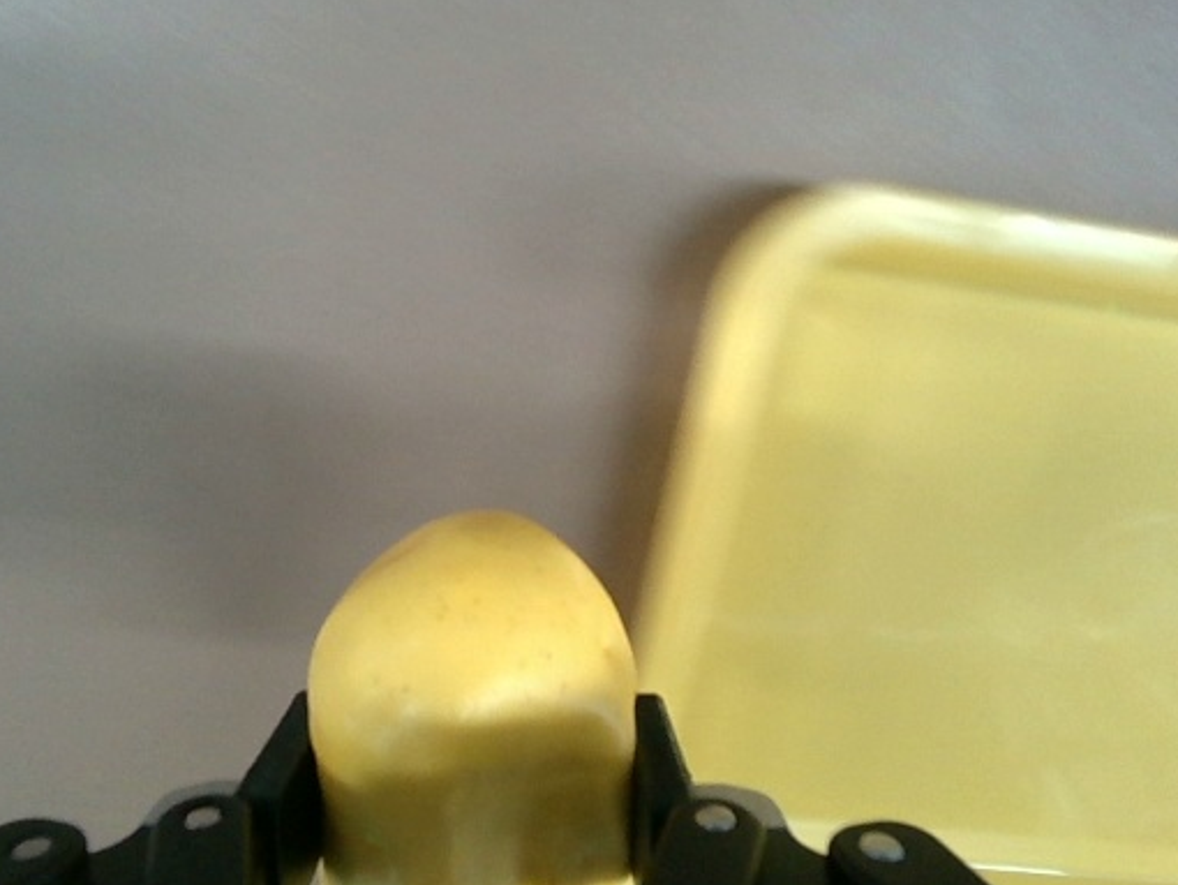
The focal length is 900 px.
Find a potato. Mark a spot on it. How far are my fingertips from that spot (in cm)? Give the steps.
Where the fingertips would meet: pixel (479, 778), depth ≈ 16.4 cm
Potato: pixel (472, 740), depth ≈ 12.8 cm
Forward = object depth - fingertip depth = 12.8 - 16.4 = -3.6 cm
Right of the fingertips ≈ 0.1 cm
Down from the fingertips ≈ -1.9 cm
Straight-line distance = sqrt(forward^2 + right^2 + down^2) = sqrt((-3.6)^2 + 0.1^2 + (-1.9)^2) = 4.1 cm
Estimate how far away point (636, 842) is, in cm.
13.9
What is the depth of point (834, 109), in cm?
24.3
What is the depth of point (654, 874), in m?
0.10
